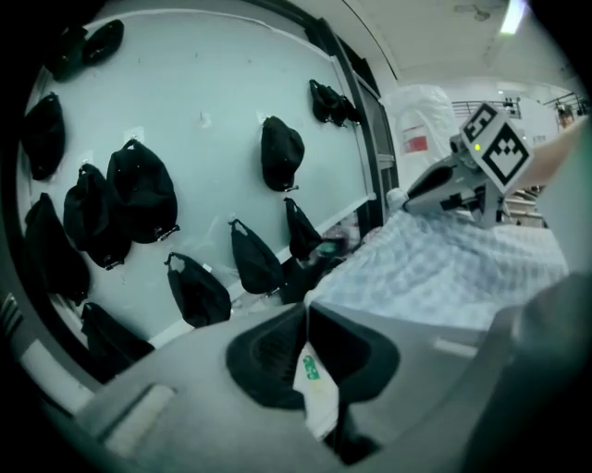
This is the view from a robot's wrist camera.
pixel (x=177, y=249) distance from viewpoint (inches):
11.3
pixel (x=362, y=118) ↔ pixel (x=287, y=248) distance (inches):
41.5
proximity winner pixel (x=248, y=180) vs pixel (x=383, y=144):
pixel (x=248, y=180)
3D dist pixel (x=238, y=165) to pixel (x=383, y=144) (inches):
63.9
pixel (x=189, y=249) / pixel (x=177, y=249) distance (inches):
1.2
